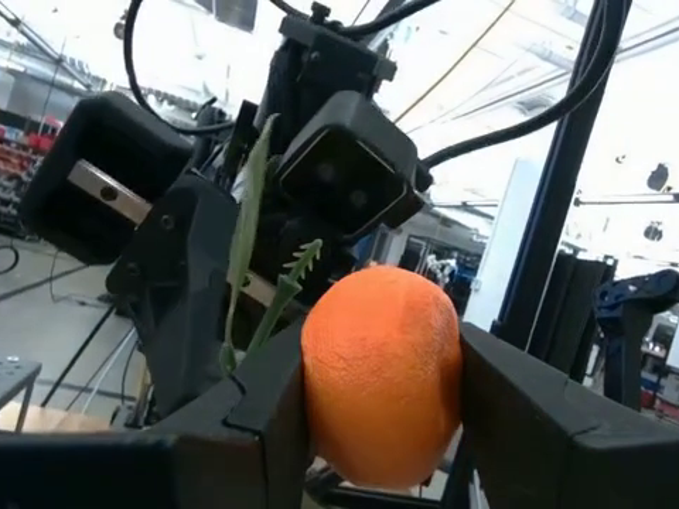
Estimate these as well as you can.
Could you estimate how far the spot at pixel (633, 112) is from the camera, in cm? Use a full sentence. Seen from the camera, the spot at pixel (633, 112) lies at a depth of 398.8cm.
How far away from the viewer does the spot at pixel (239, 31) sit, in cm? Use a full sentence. The depth of the spot at pixel (239, 31) is 450.0cm.
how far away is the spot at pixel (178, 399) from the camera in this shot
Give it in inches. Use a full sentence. The spot at pixel (178, 399) sits 4.7in from the camera.
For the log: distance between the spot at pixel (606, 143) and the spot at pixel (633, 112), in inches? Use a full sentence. The vector from the spot at pixel (606, 143) to the spot at pixel (633, 112) has a length of 16.3in.
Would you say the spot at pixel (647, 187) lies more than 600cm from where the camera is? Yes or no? No.
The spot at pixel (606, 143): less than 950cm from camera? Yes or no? Yes.
